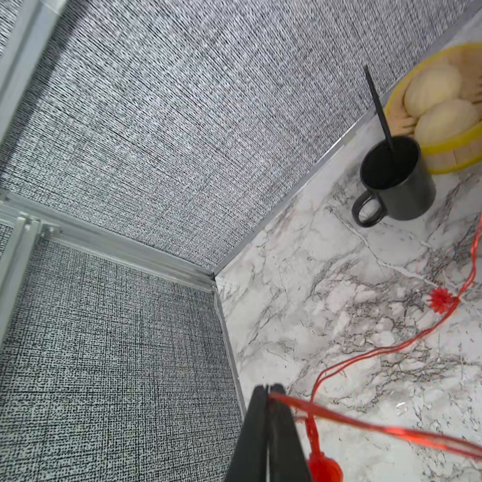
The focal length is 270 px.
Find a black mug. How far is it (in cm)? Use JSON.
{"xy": [412, 198], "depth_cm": 36.9}
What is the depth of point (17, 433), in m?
0.34
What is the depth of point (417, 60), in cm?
52.1
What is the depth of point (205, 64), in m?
0.44
